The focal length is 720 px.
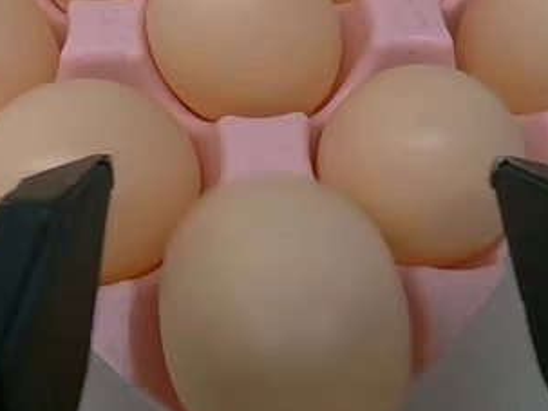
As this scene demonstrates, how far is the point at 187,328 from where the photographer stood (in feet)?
0.34

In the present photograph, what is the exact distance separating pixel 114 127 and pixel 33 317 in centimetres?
5.9

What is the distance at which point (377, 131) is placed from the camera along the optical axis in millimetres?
125

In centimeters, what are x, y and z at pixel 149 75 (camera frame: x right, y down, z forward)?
(-2.4, -2.5, 13.7)

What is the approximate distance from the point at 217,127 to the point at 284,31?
0.075ft

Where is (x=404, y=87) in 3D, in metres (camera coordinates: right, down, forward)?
(0.023, -0.021, 0.128)

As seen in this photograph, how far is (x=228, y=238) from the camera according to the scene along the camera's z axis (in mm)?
103

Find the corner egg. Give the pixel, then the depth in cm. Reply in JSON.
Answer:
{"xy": [284, 323], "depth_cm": 9.8}

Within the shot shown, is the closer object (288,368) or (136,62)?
(288,368)

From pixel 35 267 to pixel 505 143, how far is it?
87mm

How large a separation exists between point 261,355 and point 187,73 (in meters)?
0.06

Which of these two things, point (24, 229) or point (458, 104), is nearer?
point (24, 229)

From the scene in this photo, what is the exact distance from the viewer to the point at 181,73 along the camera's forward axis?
0.13 m

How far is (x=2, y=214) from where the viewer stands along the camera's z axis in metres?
0.08

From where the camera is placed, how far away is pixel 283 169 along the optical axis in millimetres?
128

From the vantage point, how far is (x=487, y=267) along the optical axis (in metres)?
0.13

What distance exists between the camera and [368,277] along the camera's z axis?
10.4 cm
